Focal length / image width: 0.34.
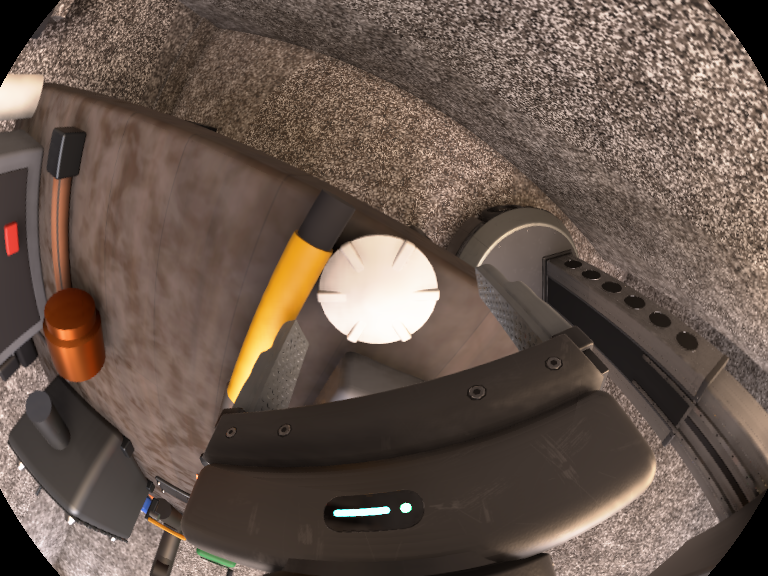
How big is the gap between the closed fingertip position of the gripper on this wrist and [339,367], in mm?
71

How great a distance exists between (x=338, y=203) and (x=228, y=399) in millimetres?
210

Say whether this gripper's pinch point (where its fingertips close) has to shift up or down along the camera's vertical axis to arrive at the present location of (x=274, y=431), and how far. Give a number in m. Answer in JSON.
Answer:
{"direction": "down", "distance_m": 0.027}

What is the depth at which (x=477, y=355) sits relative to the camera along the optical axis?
214mm

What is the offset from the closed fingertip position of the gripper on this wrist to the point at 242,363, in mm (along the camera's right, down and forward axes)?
(-107, 44, 17)

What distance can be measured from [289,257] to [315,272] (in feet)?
0.06

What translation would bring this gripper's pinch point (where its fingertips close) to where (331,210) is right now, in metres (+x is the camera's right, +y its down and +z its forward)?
(-0.031, -0.055, -0.013)

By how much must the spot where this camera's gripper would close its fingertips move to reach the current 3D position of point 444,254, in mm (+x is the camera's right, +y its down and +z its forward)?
(49, -40, 61)

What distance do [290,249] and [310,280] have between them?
0.074ft

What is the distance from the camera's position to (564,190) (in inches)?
28.77

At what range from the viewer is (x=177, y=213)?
154 mm

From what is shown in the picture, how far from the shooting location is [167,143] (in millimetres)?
130

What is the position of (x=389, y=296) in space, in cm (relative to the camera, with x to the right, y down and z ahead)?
(0.3, 0.5, 16.6)

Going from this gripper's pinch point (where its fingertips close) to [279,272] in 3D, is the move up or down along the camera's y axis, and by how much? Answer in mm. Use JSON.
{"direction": "up", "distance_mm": 21}

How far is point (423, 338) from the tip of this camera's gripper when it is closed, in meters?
0.07

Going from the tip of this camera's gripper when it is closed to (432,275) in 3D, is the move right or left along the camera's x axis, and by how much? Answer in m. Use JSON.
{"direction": "right", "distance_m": 0.030}

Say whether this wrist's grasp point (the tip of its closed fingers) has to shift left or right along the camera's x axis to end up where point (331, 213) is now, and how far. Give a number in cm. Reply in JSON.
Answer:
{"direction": "left", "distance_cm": 3.1}

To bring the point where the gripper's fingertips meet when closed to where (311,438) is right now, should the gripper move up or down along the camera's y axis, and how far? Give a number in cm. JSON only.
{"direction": "down", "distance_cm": 2.5}

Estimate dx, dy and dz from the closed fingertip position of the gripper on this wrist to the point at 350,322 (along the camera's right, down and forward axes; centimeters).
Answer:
(-2.5, 1.2, 2.7)

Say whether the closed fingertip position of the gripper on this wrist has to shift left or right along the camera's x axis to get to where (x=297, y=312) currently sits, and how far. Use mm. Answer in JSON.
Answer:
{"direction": "left", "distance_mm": 59}
